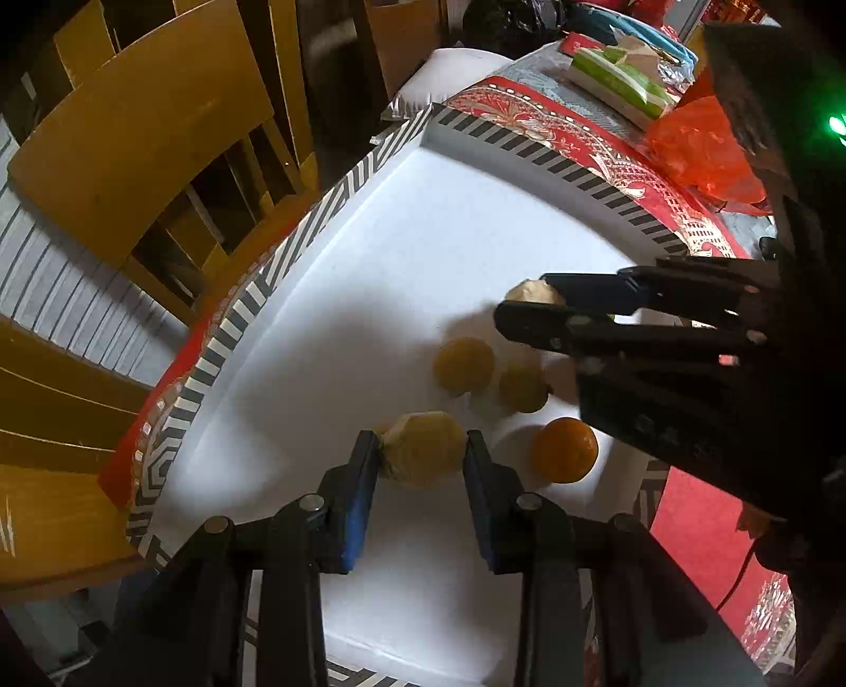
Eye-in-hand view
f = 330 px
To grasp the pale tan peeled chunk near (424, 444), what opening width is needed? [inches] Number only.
1.1
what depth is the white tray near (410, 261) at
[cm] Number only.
17.8
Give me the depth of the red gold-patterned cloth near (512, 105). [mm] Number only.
255
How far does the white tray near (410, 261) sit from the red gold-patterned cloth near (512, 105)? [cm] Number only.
24.3
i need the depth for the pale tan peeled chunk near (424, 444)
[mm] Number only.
108
